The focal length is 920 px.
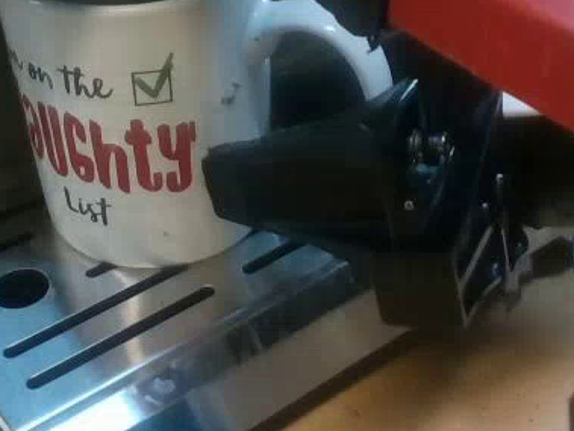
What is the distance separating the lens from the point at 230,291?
295mm

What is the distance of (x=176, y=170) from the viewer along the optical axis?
278mm

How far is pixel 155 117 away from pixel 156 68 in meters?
0.016

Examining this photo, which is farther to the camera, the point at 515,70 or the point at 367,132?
the point at 367,132

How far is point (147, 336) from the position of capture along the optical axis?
0.919 ft

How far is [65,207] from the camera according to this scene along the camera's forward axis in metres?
0.295

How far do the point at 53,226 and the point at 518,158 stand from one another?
159 millimetres

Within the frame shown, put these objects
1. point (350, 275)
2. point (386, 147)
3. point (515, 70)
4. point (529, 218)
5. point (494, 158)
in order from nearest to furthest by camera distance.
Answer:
point (515, 70), point (386, 147), point (494, 158), point (529, 218), point (350, 275)

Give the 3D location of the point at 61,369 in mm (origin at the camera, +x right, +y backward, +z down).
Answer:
(-68, -271, 46)

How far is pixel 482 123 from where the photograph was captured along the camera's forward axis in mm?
234

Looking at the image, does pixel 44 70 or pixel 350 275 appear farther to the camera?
pixel 350 275

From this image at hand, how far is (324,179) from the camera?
238mm

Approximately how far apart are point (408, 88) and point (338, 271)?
93mm

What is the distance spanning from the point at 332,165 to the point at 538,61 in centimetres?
9.2

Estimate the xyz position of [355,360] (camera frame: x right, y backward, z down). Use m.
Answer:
(0.024, -0.318, 0.050)

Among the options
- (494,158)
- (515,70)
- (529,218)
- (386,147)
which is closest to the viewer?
(515,70)

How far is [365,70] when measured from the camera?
0.260 meters

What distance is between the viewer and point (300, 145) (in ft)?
0.795

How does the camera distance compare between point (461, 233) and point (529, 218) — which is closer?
point (461, 233)

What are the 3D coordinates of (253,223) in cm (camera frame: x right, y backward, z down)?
(-1.0, -27.3, 0.2)

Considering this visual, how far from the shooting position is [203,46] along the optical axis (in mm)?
256

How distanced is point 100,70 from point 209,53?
3.1cm

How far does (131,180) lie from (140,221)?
1.7 cm
